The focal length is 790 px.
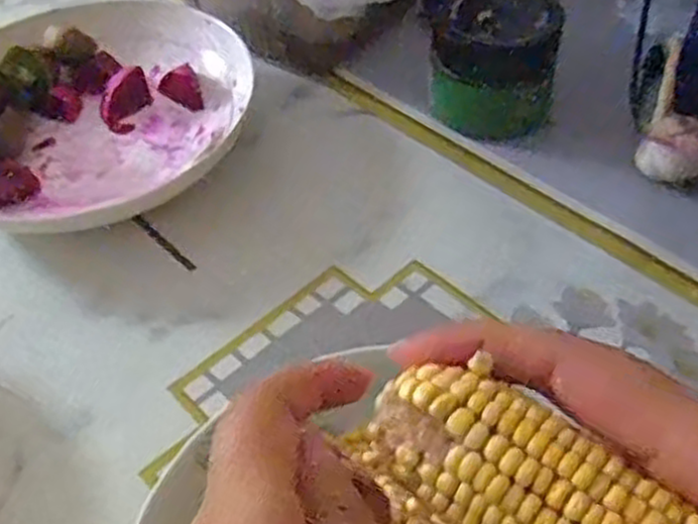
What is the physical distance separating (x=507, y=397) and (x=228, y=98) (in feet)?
1.052

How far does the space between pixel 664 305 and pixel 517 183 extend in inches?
4.15

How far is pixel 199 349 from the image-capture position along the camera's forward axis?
1.257 ft

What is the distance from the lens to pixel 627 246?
0.415 meters

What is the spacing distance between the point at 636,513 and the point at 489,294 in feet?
0.691

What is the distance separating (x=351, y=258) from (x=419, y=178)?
7.1 cm

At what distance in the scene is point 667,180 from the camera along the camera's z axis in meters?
0.433

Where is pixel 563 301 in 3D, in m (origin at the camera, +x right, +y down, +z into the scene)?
(0.105, 0.019, 0.396)

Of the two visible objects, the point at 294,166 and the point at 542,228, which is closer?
the point at 542,228

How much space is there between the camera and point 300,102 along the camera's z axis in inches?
19.95

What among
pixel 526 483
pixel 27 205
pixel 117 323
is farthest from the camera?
pixel 27 205

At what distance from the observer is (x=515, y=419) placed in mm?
209

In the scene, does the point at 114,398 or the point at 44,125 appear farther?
the point at 44,125

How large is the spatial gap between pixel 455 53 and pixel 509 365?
11.34 inches

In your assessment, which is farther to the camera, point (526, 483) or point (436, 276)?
point (436, 276)

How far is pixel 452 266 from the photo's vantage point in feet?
1.362

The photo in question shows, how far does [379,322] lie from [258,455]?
183 mm

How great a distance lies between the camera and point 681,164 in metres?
0.422

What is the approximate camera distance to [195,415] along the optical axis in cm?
35.8

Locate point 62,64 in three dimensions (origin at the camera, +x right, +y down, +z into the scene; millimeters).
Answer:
(-184, -127, 495)

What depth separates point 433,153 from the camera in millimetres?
467

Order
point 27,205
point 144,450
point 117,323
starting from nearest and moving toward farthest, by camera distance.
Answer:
point 144,450, point 117,323, point 27,205

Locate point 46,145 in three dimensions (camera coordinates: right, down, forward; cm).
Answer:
(-18.5, -7.1, 47.2)
